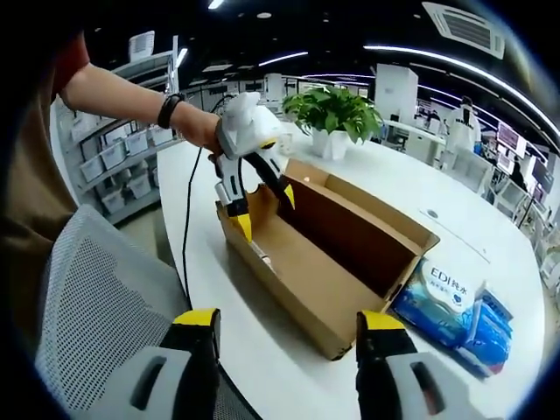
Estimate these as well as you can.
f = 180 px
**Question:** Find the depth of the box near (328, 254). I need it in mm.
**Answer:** Roughly 316 mm from the viewpoint.

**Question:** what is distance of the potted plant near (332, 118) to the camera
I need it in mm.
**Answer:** Roughly 515 mm.

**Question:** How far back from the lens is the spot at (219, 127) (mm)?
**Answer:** The spot at (219, 127) sits about 196 mm away.

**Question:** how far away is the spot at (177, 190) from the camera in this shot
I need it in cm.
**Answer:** About 53.0 cm.

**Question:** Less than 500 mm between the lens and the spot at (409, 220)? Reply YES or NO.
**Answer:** YES

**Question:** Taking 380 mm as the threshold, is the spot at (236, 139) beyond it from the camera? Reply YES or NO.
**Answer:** NO

